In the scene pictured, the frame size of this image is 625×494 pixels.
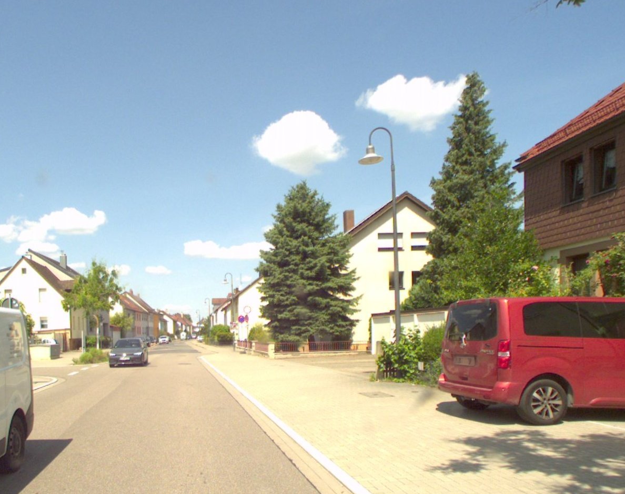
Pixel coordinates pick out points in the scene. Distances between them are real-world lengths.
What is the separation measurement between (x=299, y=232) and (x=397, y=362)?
18.7 m

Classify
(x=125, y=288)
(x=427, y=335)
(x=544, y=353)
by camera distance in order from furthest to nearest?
(x=125, y=288) > (x=427, y=335) > (x=544, y=353)

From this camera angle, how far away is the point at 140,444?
21.6 ft

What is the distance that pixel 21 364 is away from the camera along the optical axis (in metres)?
5.43

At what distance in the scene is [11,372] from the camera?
198 inches

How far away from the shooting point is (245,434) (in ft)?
24.4

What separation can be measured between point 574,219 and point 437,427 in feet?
30.1

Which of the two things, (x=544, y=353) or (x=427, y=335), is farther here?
(x=427, y=335)

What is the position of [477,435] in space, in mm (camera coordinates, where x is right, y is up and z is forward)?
(2185, -2552, 7346)

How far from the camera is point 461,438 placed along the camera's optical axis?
717 centimetres

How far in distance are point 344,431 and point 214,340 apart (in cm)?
6999

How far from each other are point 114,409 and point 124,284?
25.3m

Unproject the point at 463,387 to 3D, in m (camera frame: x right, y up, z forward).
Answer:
(2.30, -2.23, 8.63)

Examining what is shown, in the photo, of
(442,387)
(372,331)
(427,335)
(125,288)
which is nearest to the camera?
(442,387)

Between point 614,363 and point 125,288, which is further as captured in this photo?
point 125,288

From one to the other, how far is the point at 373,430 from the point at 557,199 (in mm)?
10350

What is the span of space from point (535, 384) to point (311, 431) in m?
3.25

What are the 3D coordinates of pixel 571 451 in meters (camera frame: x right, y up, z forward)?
(2.89, -2.36, 6.45)

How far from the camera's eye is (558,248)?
15.9 m

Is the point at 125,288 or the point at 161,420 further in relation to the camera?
the point at 125,288

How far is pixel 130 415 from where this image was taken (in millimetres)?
8923

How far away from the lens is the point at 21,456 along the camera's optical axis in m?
5.23

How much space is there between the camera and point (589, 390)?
8305 mm
